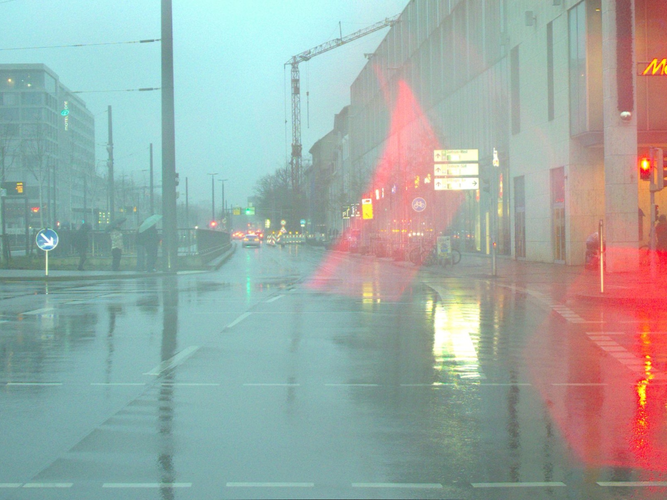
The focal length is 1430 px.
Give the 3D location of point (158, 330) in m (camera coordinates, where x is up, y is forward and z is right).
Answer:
(-2.22, 39.74, -4.87)

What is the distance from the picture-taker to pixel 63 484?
818 cm

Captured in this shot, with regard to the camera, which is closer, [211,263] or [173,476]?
[173,476]

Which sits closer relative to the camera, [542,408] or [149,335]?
[149,335]

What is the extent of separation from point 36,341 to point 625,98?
19644mm

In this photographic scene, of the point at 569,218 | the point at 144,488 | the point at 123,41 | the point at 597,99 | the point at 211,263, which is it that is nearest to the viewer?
the point at 144,488

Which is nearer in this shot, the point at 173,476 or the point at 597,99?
the point at 173,476

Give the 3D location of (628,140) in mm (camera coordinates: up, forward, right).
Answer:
(3438, 45005, 9314)

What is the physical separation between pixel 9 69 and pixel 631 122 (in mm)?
19234

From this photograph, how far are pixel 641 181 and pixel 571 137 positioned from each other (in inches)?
310

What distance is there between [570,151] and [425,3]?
868 cm

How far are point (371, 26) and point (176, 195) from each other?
1439 cm

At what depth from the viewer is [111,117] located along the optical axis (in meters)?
39.5

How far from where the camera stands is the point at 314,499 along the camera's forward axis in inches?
309

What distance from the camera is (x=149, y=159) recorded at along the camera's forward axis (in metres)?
39.8

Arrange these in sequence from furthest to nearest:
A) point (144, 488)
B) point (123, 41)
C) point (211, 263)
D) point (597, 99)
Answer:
point (211, 263), point (597, 99), point (123, 41), point (144, 488)

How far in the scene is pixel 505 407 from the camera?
184ft

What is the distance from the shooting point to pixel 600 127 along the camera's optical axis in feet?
158

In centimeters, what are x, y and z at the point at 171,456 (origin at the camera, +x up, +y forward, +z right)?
(-132, 919, -104)

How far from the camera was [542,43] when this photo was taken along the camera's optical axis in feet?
189

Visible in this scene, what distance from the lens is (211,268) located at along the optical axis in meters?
49.9

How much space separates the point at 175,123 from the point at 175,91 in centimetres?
100

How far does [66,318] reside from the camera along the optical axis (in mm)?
39482
